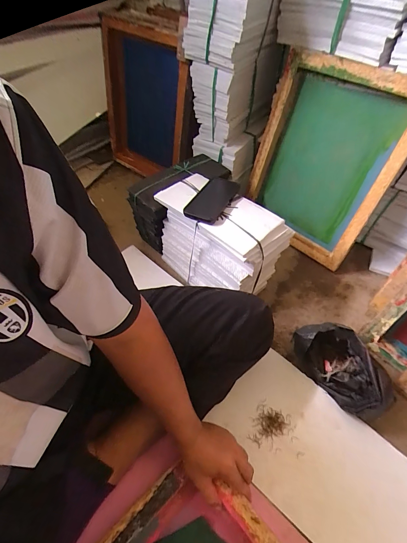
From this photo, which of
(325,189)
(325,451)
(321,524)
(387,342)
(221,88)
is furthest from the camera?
(325,189)

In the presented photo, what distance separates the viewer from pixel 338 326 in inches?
24.76

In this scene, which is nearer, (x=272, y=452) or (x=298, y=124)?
(x=272, y=452)

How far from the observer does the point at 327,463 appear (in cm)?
54.0

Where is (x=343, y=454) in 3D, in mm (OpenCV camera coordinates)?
(266, 346, 544)

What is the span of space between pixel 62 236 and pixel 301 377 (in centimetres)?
57.8

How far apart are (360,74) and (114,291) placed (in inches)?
26.64

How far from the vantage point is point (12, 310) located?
10.34 inches

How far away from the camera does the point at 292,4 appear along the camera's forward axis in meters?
0.633

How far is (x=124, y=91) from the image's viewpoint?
38.11 inches

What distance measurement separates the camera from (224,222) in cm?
63.7

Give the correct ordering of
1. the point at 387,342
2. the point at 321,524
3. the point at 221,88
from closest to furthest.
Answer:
1. the point at 321,524
2. the point at 387,342
3. the point at 221,88

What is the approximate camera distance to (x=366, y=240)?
0.896 metres

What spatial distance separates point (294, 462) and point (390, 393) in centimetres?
23.5

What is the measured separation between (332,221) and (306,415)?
521 millimetres

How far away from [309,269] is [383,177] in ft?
0.982

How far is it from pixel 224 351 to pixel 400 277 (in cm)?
44.0

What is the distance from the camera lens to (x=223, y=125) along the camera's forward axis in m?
0.806

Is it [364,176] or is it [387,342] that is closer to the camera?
[387,342]

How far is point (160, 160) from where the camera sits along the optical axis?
3.373 ft

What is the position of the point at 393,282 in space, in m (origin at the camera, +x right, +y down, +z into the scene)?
(0.436, 0.025, 0.659)

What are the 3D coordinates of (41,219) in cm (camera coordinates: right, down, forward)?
(-12.8, -4.1, 22.7)

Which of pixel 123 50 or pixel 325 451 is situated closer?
pixel 325 451
